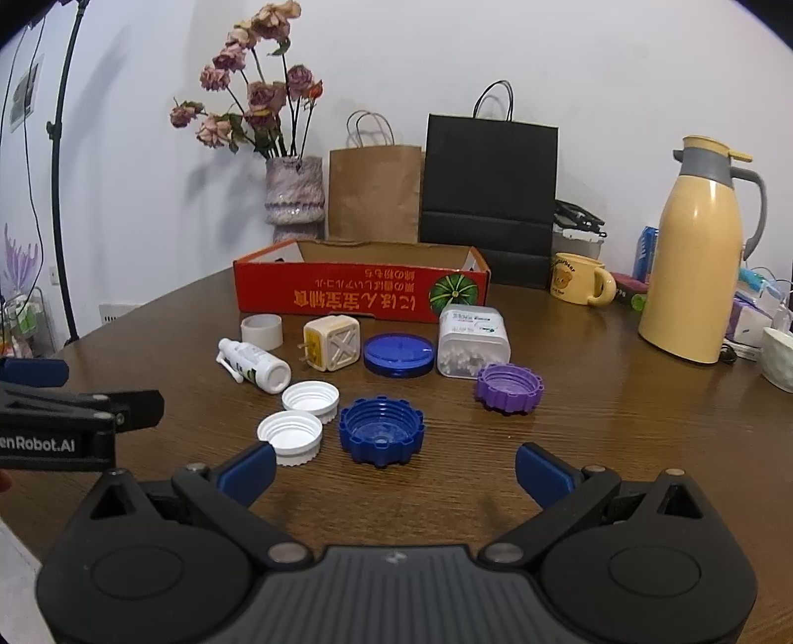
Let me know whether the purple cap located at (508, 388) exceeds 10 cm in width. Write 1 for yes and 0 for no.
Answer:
0
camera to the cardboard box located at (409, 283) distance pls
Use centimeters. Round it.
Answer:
It's roughly 43 cm from the lens.
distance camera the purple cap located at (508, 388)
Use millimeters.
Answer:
About 280 mm from the camera.
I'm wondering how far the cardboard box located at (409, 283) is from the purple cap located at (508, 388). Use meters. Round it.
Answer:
It's about 0.20 m.
